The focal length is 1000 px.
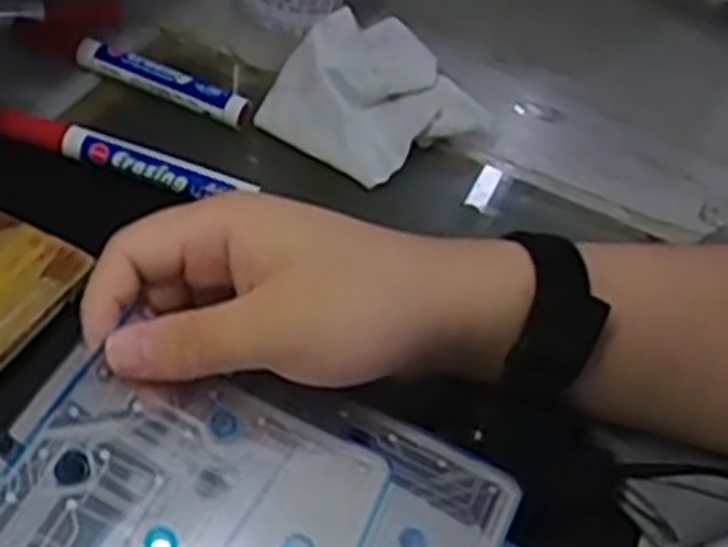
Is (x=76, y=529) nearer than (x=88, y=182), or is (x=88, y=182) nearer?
(x=76, y=529)

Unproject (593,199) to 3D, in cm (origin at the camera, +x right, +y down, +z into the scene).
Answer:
(12.4, -4.1, 54.4)

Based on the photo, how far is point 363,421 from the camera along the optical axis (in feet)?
1.171

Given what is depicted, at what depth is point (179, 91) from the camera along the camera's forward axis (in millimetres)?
523

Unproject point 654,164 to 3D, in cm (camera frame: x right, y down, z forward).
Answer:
(16.7, -6.3, 57.9)

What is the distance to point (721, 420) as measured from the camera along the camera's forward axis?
392 millimetres

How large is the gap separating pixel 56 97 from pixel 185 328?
25.6 cm

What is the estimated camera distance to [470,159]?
0.547 meters

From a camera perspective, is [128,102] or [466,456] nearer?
[466,456]

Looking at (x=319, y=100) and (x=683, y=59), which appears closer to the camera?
(x=319, y=100)

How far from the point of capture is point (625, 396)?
1.251 ft

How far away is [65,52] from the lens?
549mm

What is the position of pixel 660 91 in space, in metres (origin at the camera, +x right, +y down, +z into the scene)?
(0.184, -0.113, 0.622)

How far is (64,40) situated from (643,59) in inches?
14.37

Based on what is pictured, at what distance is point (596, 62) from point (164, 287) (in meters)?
0.404

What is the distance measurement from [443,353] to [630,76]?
0.341 m

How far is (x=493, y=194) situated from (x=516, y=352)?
0.614 feet

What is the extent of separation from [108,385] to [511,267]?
14.6 cm

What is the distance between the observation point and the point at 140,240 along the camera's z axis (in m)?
0.340

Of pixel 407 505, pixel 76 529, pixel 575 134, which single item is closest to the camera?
pixel 76 529

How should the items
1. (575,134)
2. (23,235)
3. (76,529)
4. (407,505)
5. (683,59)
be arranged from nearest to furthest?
(76,529), (407,505), (23,235), (575,134), (683,59)

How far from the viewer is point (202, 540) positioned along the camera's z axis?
31.6cm

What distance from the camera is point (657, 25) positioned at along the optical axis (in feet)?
2.247
